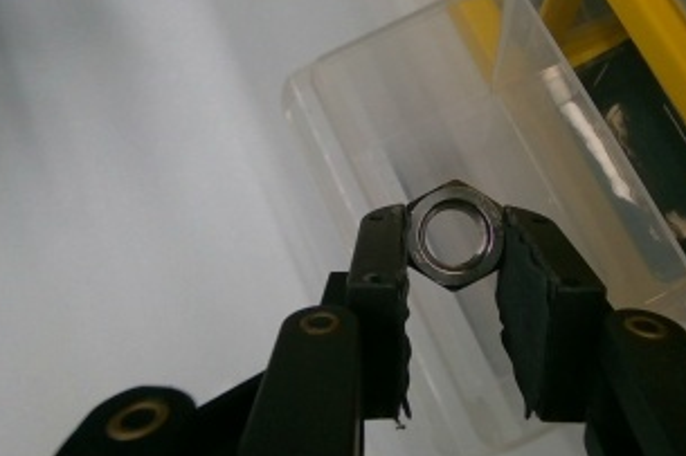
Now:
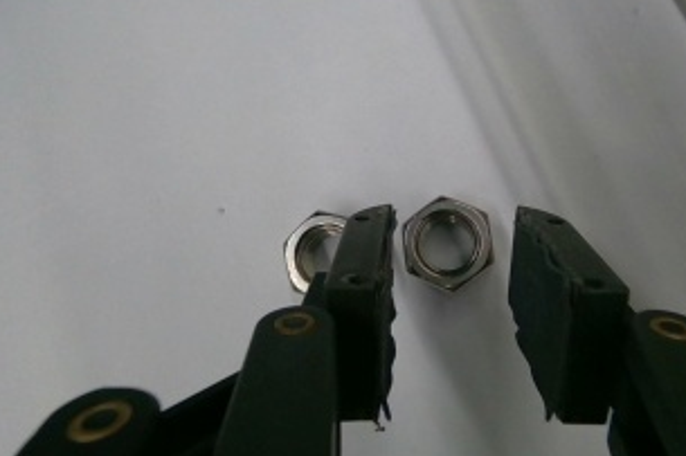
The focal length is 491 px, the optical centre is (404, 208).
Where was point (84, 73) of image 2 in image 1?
[79, 289]
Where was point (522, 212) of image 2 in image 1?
on the gripper
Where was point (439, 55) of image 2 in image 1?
[294, 277]
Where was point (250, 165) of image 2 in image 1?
[185, 349]
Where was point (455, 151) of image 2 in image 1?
hidden
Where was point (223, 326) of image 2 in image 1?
hidden
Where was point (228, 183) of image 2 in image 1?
[172, 360]
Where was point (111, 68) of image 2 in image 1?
[96, 286]
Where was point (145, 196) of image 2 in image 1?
[121, 370]
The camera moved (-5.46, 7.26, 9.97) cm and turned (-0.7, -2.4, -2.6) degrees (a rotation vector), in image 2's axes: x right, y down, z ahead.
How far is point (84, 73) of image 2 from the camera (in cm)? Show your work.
In image 1: (79, 289)
Lens distortion: small
Without the rotation = (79, 289) rotated by (0.7, 2.4, 2.6) degrees = (105, 267)
Parallax in y = 267 - 73 = 194 px
Pixels from centre = 267 - 208 = 59 px
Depth = (focal length * move down - pixels from centre * move ahead) / parallax = (491 * 7.26 - 59 * 9.97) / 194 = (3564.66 - 588.23) / 194 = 2976.43 / 194 = 15.3 cm
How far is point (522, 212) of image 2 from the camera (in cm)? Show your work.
In image 1: it moves with the camera, so can't triangulate
Depth ≈ 11.8 cm
